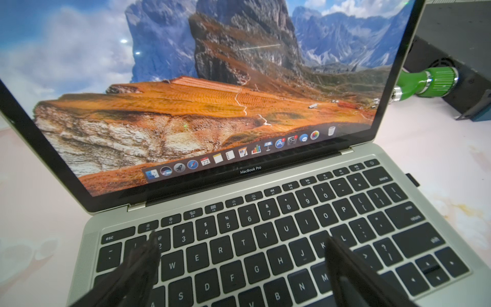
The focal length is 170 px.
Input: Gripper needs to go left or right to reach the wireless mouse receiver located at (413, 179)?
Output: right
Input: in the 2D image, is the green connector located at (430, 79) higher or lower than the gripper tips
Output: higher
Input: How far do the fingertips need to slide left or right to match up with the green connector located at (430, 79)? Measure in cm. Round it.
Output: right by 27 cm
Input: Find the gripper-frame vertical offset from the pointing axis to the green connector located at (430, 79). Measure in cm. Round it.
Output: up by 6 cm
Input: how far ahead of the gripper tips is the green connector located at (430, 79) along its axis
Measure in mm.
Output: 195 mm
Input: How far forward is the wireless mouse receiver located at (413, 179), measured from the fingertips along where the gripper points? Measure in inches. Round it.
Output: 3 in
